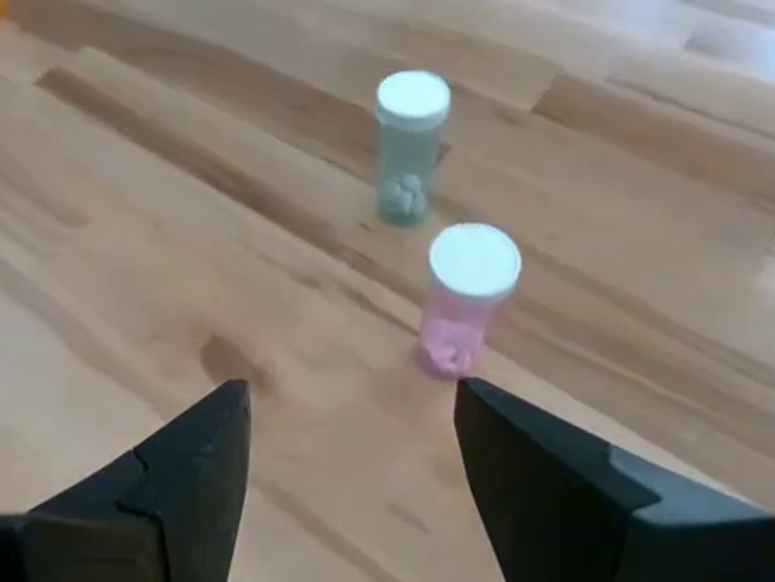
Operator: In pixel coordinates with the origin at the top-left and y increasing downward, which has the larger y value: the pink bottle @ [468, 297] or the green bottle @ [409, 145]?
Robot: the pink bottle
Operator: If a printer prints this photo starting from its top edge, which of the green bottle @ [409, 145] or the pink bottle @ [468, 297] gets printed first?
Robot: the green bottle
